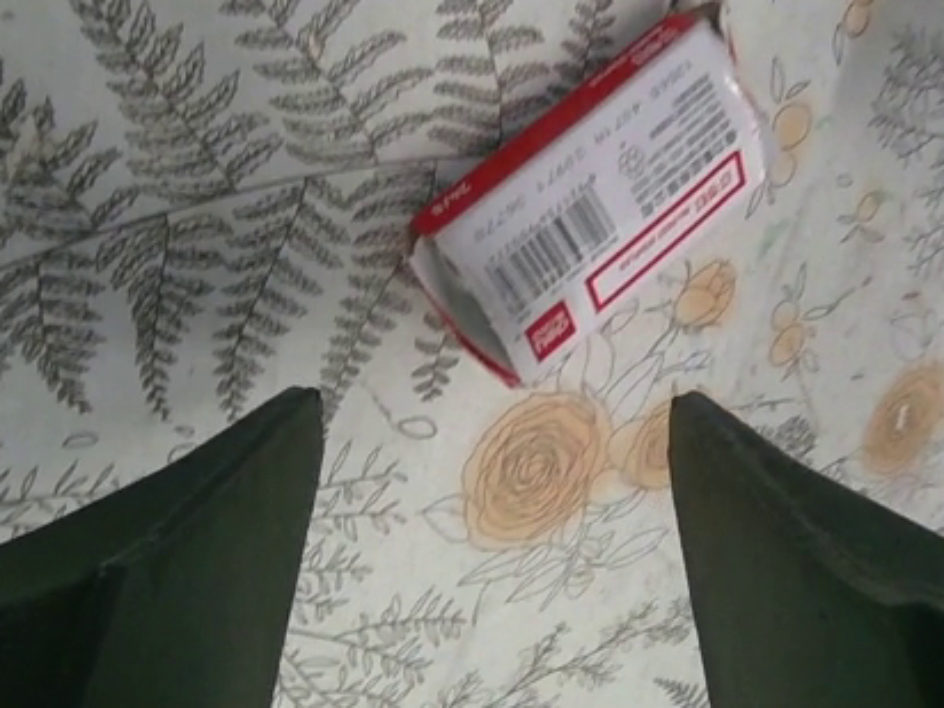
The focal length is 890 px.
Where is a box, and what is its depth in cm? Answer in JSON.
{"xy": [610, 186], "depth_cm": 16.2}
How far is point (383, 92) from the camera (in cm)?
15.0
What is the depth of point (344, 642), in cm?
19.0
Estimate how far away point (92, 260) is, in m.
0.13
